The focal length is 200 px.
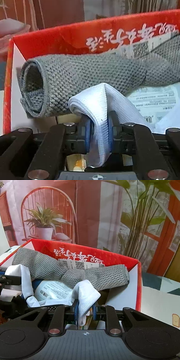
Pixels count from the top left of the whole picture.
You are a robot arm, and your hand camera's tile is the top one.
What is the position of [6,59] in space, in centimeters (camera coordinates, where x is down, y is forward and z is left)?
(-8.2, 53.6, 23.7)

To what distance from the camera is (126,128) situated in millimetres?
106

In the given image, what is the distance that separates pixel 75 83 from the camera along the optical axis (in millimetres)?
197

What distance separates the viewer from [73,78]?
0.197 metres

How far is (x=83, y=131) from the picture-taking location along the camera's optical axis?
0.107 meters

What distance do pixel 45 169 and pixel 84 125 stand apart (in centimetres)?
5.1

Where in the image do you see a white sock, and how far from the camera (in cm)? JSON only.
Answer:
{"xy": [118, 103], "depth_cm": 15.1}

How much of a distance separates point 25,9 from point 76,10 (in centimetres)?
12.8

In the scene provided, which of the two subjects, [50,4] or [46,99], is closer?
[46,99]

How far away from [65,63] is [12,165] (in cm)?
13.9

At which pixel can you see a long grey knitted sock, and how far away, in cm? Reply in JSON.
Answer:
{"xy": [102, 68], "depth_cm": 22.0}

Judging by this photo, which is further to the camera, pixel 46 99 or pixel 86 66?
pixel 86 66

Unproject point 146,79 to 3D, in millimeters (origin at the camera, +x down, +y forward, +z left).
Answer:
(-13, 243, -69)

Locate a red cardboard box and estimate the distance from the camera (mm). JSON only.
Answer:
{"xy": [52, 38], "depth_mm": 233}

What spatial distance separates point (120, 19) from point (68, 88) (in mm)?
114

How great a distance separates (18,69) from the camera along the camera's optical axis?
0.212m

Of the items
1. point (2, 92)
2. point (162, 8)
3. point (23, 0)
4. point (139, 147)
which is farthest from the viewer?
point (162, 8)

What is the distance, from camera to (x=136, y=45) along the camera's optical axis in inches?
10.63

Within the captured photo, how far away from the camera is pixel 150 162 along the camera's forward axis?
0.226 feet

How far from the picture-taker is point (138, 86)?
24.1 cm
